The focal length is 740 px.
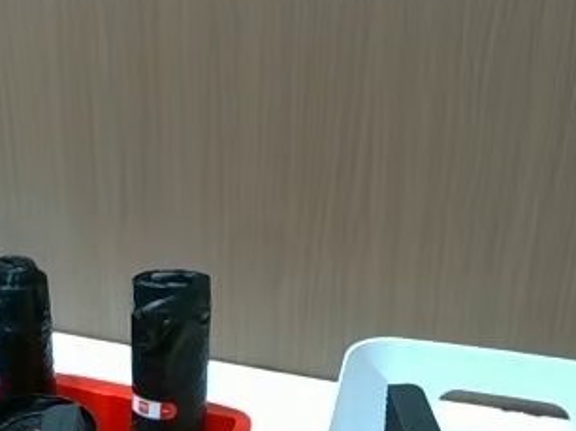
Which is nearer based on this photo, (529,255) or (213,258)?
(529,255)

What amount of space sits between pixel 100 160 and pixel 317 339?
23.8cm

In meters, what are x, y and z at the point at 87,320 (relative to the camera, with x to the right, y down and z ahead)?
(-0.187, 0.098, 0.681)

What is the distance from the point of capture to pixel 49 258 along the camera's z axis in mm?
667

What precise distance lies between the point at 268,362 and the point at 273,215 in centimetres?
13.7

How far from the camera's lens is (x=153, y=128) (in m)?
0.601

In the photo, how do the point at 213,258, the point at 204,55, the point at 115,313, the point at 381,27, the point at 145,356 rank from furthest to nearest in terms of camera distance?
1. the point at 115,313
2. the point at 213,258
3. the point at 204,55
4. the point at 381,27
5. the point at 145,356

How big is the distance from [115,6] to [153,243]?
202 millimetres

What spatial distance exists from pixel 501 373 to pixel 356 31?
25.4 cm

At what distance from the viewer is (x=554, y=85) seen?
524 millimetres

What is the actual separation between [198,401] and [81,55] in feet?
1.018

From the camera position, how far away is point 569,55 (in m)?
0.516

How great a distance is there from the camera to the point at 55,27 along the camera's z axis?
0.590 metres

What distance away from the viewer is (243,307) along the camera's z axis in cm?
63.9

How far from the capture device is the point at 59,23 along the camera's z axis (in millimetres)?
588

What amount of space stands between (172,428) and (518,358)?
0.687ft

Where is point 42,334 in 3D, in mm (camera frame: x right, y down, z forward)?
(-150, 73, 444)

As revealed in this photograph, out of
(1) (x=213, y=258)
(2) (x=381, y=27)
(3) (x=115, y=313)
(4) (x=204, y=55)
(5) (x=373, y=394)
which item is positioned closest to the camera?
(5) (x=373, y=394)

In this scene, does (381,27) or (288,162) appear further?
(288,162)

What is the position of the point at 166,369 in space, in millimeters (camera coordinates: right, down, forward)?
(-69, 87, 418)

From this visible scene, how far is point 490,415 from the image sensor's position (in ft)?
1.561

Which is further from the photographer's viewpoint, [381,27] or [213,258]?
[213,258]

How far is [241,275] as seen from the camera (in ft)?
2.064
